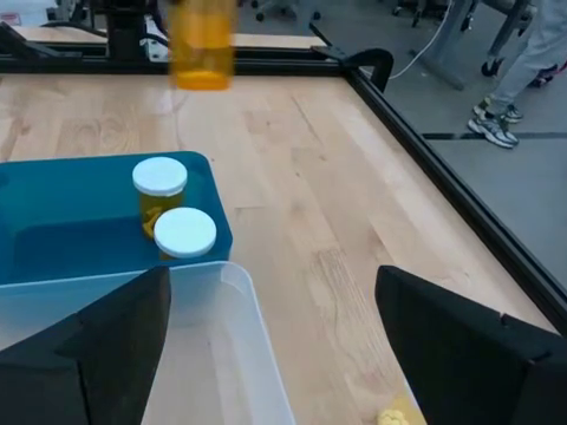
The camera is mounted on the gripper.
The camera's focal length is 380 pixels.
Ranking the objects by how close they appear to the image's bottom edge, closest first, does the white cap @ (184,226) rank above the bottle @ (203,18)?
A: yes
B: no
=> A
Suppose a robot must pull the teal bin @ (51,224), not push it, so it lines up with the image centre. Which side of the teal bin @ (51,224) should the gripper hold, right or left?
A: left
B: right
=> B
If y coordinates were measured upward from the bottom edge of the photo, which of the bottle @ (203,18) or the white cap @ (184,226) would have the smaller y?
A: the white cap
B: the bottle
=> A
